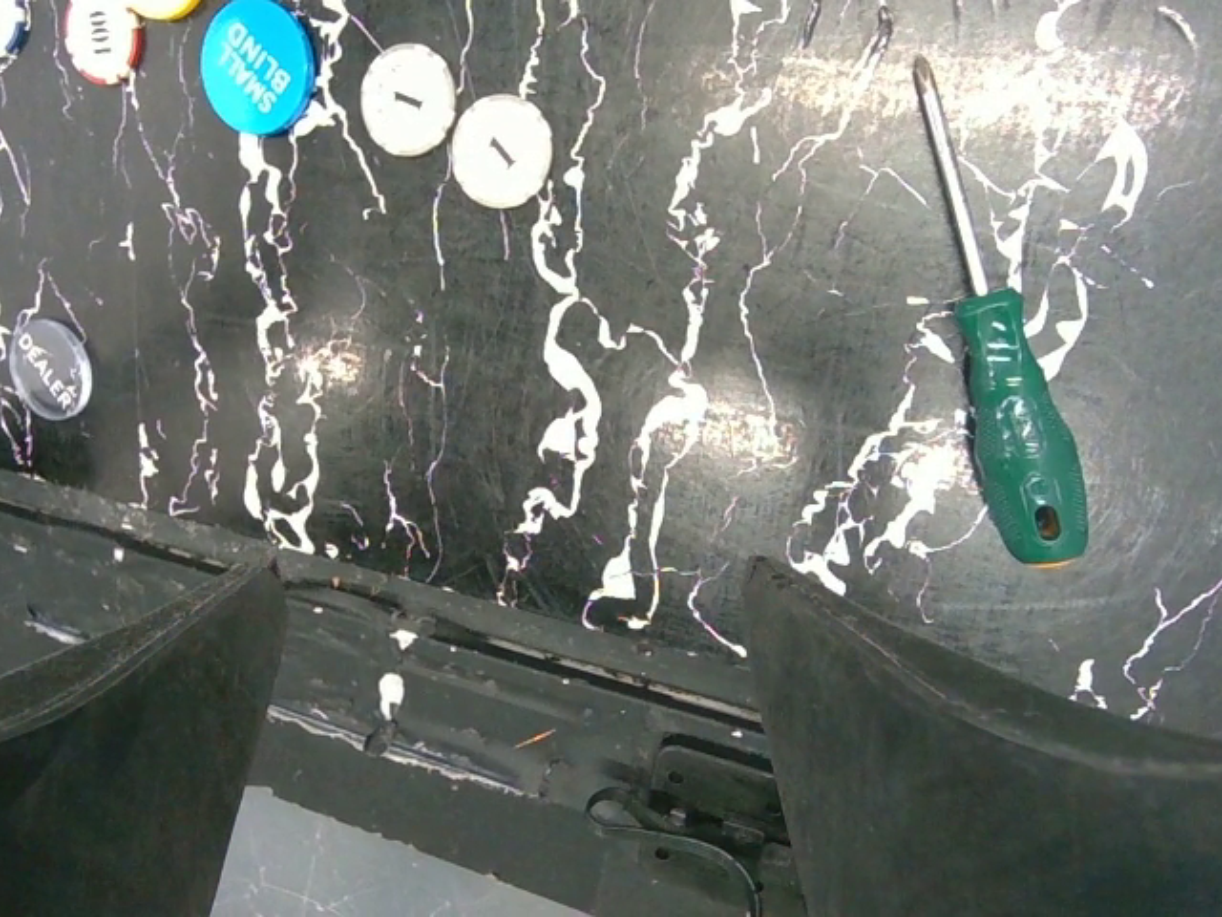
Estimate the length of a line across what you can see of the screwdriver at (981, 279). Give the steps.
Real size: about 15.9 cm
Endpoints: (927, 62), (1053, 564)
Apparent size = sqrt((1053 - 927)^2 + (564 - 62)^2) = 518 px
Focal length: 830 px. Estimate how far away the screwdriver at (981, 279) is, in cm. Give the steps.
Depth = focal length * real size / apparent size = 830 * 15.9 / 518 = 25.5 cm
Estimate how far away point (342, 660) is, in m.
0.403
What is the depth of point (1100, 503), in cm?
26.6
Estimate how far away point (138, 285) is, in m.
0.383
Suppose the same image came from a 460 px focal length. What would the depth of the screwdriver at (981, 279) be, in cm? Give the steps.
Depth = focal length * real size / apparent size = 460 * 15.9 / 518 = 14.1 cm
